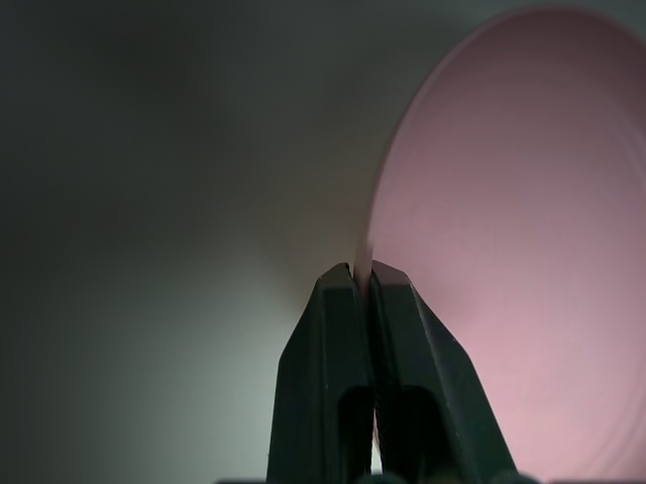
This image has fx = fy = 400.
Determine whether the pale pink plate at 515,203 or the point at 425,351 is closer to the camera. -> point at 425,351
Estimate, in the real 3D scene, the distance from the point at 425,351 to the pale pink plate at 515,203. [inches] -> 3.7
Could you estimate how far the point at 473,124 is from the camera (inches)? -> 5.1
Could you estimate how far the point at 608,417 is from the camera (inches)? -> 6.3
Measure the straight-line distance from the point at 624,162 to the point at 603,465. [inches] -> 4.8
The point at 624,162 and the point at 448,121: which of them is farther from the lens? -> point at 624,162
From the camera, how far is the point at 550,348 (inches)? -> 5.8
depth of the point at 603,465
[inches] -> 6.1
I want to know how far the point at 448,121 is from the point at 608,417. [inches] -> 5.4
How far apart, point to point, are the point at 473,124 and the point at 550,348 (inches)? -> 3.5
